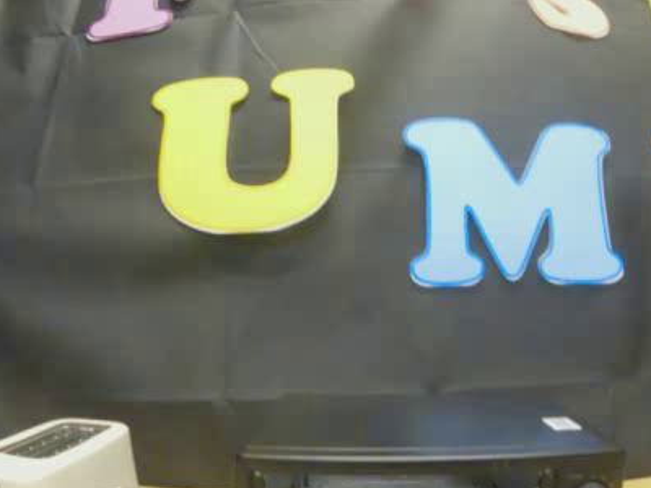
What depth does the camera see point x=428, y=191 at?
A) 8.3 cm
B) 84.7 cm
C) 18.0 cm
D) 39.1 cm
B
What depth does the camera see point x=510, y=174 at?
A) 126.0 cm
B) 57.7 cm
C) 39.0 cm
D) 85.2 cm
D
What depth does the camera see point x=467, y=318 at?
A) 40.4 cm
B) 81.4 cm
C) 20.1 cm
B
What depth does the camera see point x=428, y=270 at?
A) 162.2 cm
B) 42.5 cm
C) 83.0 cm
C
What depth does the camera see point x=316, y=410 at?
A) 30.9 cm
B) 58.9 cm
B
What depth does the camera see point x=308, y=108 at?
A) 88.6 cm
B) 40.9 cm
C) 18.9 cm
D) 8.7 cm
A
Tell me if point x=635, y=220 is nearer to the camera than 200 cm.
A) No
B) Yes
B
